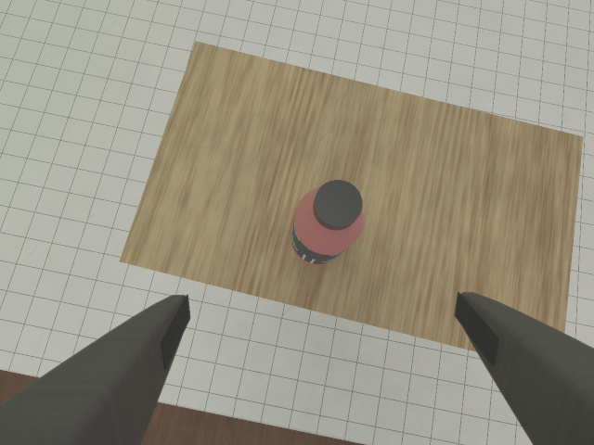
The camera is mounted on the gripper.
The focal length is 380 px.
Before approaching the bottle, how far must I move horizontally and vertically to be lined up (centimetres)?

1.3 centimetres right, then 0.1 centimetres up

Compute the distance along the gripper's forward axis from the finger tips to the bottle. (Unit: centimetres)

10.3 centimetres

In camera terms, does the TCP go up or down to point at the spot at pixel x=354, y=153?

Up

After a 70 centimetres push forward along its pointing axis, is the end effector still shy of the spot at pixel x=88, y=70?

No

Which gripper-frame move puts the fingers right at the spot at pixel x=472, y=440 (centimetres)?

15.3 centimetres right, then 22.8 centimetres down, then 14.9 centimetres forward

